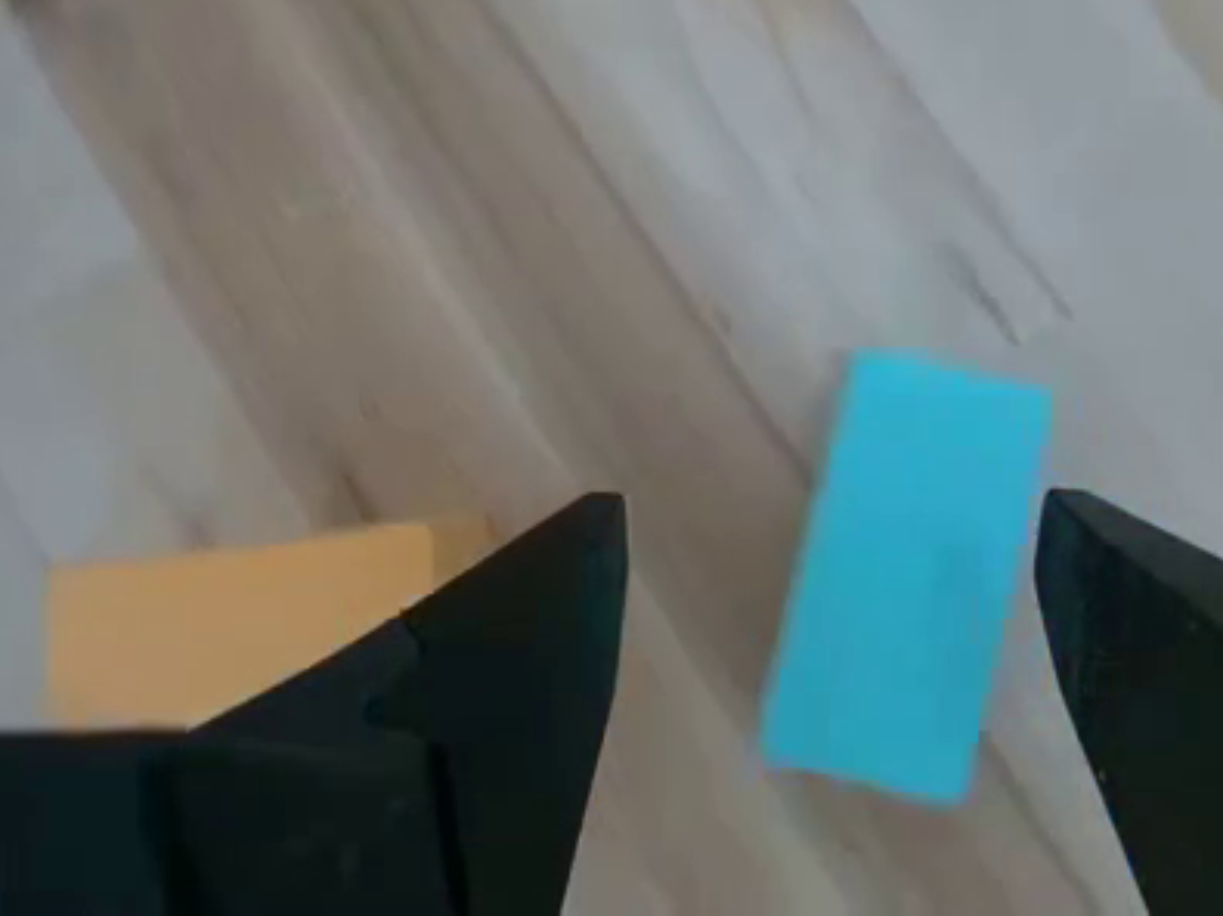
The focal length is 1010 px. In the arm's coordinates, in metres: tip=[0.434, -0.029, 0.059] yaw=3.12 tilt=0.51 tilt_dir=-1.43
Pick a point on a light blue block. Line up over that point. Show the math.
Light blue block: pixel (908, 570)
Going straight down, the gripper lands at: (838, 532)
Error right in the picture: about 0.009 m
Error up in the picture: about -0.006 m
Picture right, in the arm's axes = (cos(yaw), sin(yaw)) = (cos(3.12), sin(3.12)) = (-1.000, 0.022)
Picture up, in the arm's axes = (-sin(yaw), cos(yaw)) = (-0.022, -1.000)
Move = error right * picture right + error up * picture up = 0.009 * (-1.000, 0.022) + (-0.006) * (-0.022, -1.000) = (-0.009, 0.006) m
Goal = tip + move = (0.434, -0.029) + (-0.009, 0.006) = (0.425, -0.023) m
Length of the move = sqrt((-0.009)^2 + 0.006^2) = 0.011 m
Already lined up (within 0.02 m)? 0.011 < 0.02, so yes
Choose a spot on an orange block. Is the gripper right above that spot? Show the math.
Orange block: pixel (236, 635)
Going straight down, the gripper lands at: (838, 532)
Error right in the picture: about -0.088 m
Error up in the picture: about -0.015 m
Picture right, in the arm's axes = (cos(yaw), sin(yaw)) = (cos(3.12), sin(3.12)) = (-1.000, 0.022)
Picture up, in the arm's axes = (-sin(yaw), cos(yaw)) = (-0.022, -1.000)
Move = error right * picture right + error up * picture up = -0.088 * (-1.000, 0.022) + (-0.015) * (-0.022, -1.000) = (0.088, 0.013) m
Goal = tip + move = (0.434, -0.029) + (0.088, 0.013) = (0.522, -0.016) m
Length of the move = sqrt(0.088^2 + 0.013^2) = 0.089 m
Lined up (within 0.02 m)? 0.089 >= 0.02, so no
